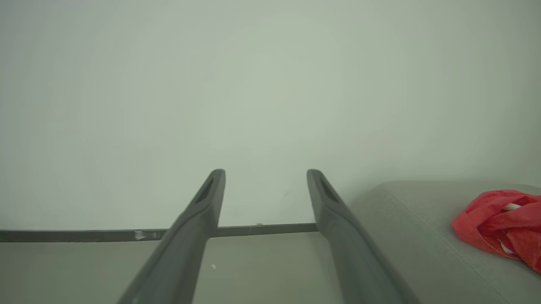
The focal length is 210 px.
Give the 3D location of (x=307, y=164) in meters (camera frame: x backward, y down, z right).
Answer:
(-0.633, 0.056, 0.114)

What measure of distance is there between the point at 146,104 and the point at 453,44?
797mm

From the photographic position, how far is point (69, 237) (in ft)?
1.829

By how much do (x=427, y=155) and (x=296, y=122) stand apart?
536mm

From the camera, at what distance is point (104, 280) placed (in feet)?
1.639

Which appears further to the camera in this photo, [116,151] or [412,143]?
[412,143]

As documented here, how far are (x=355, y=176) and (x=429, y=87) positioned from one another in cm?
34.8

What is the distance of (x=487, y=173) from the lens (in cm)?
90.2

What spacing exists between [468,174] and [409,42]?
72.7 cm

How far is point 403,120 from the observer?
633mm

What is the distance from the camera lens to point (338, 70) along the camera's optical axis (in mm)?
512

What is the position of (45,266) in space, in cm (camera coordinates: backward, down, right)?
(-48.7, 31.4, -57.8)

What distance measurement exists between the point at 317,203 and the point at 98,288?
26.62 inches

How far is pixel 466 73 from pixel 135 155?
0.958 meters

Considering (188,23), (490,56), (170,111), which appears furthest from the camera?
(490,56)

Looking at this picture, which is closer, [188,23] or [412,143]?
[188,23]

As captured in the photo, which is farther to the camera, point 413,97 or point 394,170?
point 394,170

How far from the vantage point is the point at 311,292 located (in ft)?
1.934

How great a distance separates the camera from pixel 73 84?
0.399 m

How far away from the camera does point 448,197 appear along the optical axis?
1.757 feet

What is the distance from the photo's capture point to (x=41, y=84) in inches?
15.06

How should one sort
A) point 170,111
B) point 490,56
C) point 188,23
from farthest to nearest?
point 490,56
point 170,111
point 188,23

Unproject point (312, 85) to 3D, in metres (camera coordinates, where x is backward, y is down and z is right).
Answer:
(-0.517, -0.149, 0.107)
